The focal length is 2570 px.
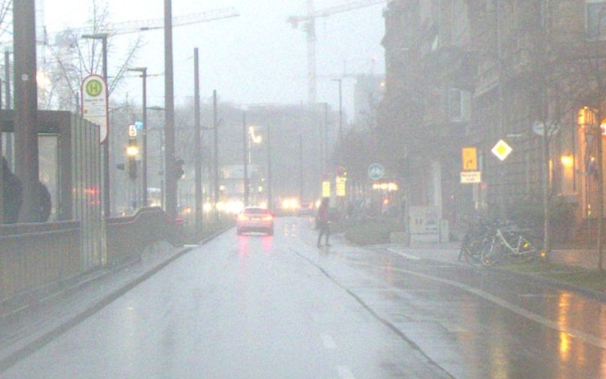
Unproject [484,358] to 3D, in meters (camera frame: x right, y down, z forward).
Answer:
(5.15, 4.76, 72.93)

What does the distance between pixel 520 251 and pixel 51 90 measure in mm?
29174

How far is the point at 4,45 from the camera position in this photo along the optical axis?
1191 inches

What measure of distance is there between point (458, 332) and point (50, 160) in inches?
1411

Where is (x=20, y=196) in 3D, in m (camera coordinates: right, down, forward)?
(-3.33, 0.08, 30.19)

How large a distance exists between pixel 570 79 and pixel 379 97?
12.4m

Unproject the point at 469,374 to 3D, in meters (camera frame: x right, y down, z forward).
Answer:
(4.73, 5.21, 72.81)

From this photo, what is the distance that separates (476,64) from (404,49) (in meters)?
2.30

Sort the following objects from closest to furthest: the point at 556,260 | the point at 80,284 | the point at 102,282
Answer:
the point at 80,284
the point at 102,282
the point at 556,260

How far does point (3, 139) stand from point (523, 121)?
38.9m

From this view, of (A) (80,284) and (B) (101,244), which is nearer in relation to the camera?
(A) (80,284)

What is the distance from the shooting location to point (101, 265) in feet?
132

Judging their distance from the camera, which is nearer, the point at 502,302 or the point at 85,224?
the point at 85,224

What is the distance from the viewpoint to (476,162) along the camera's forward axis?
7291 centimetres

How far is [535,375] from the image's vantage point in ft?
233

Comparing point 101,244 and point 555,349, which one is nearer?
point 101,244

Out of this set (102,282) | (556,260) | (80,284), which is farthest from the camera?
(556,260)

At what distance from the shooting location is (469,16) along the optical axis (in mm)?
71137

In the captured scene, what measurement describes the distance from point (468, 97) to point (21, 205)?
138ft

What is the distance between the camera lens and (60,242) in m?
33.6

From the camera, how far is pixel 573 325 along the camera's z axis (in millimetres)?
71156

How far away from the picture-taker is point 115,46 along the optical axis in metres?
53.6

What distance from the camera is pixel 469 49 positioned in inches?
2804
